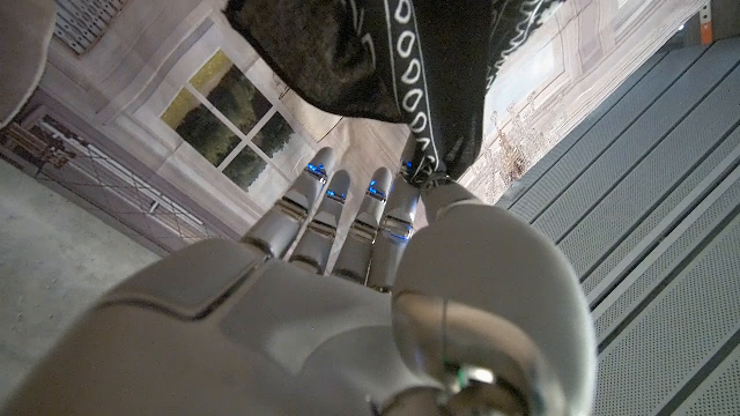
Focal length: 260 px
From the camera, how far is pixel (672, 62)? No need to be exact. Pixel (672, 62) sits about 158 centimetres away.
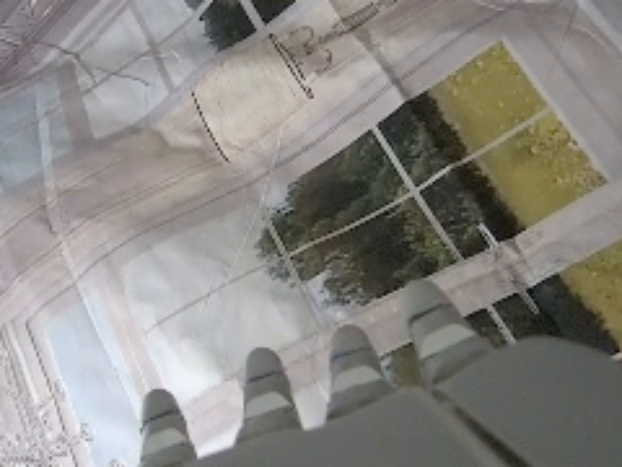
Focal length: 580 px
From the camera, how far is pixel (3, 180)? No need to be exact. Pixel (3, 180) sits about 68 centimetres away.
